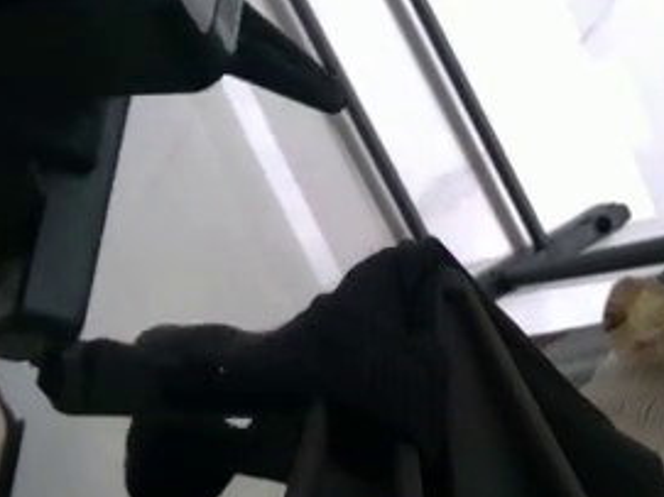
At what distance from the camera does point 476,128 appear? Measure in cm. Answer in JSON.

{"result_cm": 100.8}

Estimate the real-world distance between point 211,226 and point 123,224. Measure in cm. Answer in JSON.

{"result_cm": 9.7}

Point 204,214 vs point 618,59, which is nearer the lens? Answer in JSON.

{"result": "point 204,214"}

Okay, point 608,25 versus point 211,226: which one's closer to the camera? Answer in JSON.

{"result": "point 211,226"}

